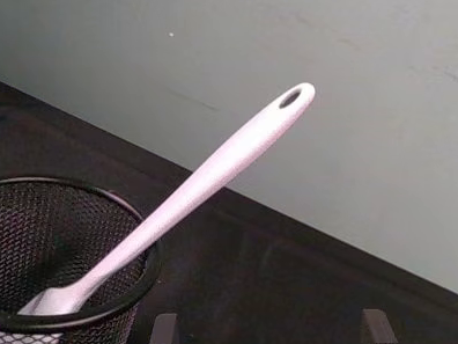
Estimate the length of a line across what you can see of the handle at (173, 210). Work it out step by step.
Actual size ~ 13.3 cm
Edges: (82, 294), (312, 85)
Apparent size = sqrt((312 - 82)**2 + (294 - 85)**2) = 311 px
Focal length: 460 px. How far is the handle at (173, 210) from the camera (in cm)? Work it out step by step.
Depth = focal length * actual size / apparent size = 460 * 13.3 / 311 = 19.7 cm
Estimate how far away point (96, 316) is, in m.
0.15
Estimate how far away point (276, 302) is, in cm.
33.9
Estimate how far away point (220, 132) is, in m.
0.77
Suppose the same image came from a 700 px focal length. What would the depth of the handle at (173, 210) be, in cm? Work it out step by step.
Depth = focal length * actual size / apparent size = 700 * 13.3 / 311 = 29.9 cm
